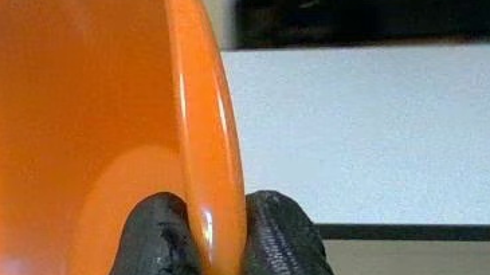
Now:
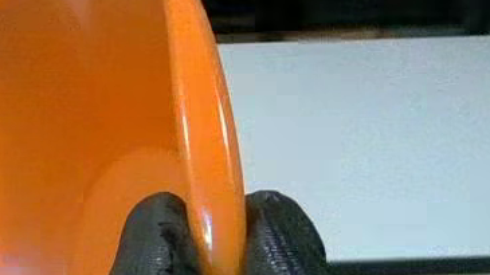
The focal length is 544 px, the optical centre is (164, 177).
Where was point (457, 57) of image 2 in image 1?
out of view
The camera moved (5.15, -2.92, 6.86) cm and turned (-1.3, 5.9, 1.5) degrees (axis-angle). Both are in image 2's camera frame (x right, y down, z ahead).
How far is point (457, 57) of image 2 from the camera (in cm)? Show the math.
In image 1: out of view, so can't triangulate
Depth ≈ 86.2 cm
